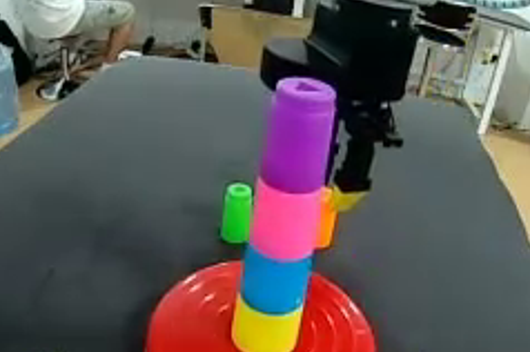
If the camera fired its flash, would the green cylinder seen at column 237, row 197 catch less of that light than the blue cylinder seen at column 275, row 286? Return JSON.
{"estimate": "yes"}
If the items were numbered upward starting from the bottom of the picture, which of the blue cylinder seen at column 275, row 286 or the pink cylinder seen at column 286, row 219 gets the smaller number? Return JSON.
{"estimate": "the blue cylinder"}
